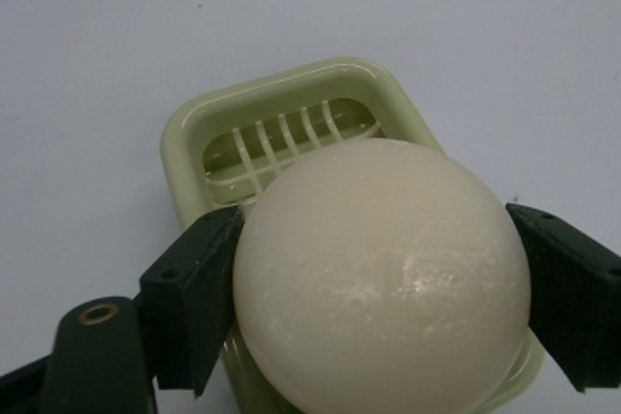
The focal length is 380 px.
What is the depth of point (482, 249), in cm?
7.4
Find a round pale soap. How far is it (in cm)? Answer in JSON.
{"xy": [382, 280], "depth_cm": 6.8}
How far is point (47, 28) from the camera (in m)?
0.17
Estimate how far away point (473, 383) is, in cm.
6.8
